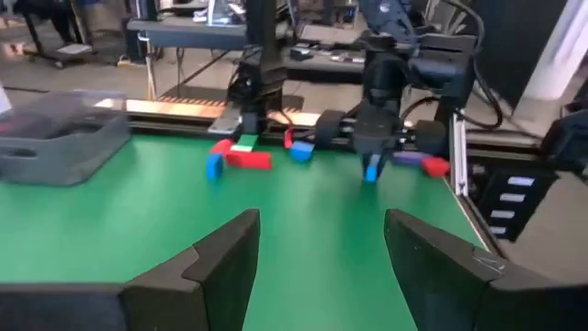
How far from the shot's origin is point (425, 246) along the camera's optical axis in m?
0.078

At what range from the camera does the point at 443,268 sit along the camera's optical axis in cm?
7.0

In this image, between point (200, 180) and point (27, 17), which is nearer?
point (200, 180)

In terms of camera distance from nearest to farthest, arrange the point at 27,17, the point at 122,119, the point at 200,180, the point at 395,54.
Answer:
the point at 395,54 < the point at 200,180 < the point at 122,119 < the point at 27,17

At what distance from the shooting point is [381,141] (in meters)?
0.375

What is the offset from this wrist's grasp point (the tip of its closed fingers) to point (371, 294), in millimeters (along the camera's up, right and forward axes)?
(-115, 70, 205)

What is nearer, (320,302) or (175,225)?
(320,302)

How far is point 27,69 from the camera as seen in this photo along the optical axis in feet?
11.192

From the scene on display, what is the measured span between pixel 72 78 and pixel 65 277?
382.4 cm

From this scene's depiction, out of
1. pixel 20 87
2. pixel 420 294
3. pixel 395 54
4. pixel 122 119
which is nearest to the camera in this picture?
pixel 420 294

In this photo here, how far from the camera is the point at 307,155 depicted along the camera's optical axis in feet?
1.727

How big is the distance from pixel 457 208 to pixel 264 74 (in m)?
0.375

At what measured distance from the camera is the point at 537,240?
153.0 cm

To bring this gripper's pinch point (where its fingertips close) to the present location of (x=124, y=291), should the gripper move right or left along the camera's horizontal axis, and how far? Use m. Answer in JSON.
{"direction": "left", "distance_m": 0.031}

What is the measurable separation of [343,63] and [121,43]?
4.219 m

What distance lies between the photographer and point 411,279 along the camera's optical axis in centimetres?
8.6

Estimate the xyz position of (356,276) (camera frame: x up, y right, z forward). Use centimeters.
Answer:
(-12.1, 6.8, 33.3)

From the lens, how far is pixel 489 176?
57.2 centimetres

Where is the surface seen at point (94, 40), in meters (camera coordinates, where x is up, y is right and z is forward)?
(1.752, -2.789, 4.054)

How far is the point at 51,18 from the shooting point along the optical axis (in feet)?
12.130

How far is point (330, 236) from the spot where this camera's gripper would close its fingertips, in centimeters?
28.3

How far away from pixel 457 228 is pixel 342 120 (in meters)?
0.257

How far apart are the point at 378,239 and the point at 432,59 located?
0.229 meters

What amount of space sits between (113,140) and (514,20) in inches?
143.64

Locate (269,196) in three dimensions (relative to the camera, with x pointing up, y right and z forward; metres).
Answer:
(-0.042, -0.040, 0.445)

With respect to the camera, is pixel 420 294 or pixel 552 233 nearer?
pixel 420 294

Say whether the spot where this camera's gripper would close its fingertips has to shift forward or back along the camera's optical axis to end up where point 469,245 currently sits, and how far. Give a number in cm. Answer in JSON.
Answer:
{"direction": "back", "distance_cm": 3.5}
